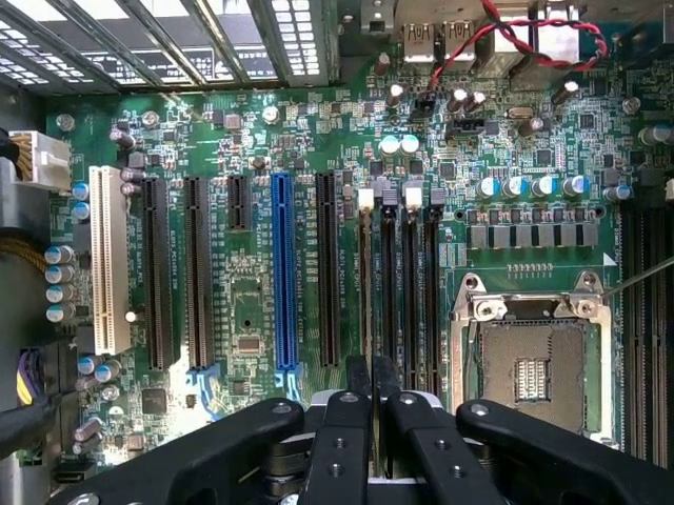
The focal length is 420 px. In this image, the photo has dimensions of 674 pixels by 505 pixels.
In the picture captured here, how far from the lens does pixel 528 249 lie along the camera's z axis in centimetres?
19.7

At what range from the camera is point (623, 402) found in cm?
19.8

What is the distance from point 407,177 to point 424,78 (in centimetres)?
4.7

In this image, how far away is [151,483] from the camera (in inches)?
2.92

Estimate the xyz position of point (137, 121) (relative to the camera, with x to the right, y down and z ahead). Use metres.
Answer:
(-0.097, -0.066, 0.201)

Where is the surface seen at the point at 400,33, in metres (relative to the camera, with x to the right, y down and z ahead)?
(0.029, -0.101, 0.184)

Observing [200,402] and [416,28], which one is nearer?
[416,28]

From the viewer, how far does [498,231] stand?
0.634 feet

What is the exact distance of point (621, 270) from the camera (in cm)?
19.7

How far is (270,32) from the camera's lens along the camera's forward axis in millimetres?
148

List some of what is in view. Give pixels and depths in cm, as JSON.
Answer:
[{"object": "processor socket", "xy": [532, 368], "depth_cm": 19.7}, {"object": "ram", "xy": [365, 284], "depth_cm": 19.7}]

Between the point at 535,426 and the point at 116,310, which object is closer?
the point at 535,426

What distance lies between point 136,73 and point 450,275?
0.172 m

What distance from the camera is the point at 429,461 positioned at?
0.080 meters

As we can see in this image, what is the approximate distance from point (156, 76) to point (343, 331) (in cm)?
14.9

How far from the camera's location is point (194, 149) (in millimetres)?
201

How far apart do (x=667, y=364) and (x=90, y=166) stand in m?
0.295

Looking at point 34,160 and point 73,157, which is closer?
point 34,160
